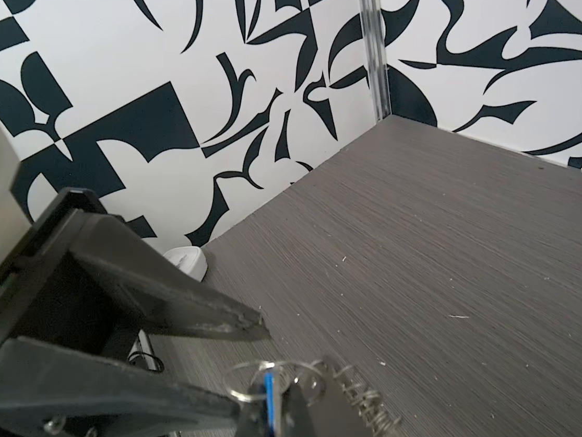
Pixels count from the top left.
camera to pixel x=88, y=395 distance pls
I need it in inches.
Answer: 4.3 inches
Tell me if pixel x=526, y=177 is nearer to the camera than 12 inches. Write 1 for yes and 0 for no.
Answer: 0
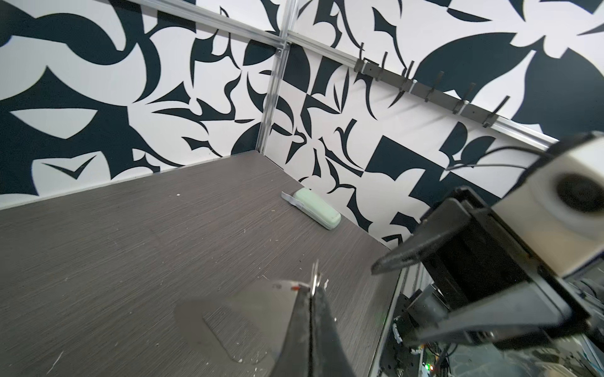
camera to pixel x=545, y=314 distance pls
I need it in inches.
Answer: 4.3 inches
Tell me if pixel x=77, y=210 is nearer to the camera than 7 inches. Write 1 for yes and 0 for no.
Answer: 0
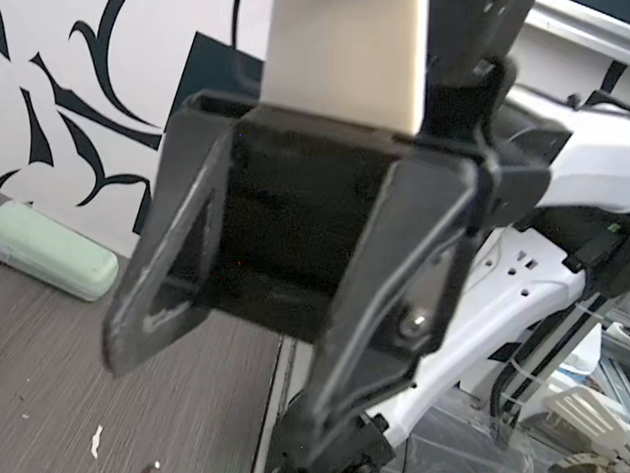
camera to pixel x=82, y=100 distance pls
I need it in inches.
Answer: 29.1 inches
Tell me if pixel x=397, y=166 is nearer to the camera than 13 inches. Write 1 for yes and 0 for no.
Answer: 1
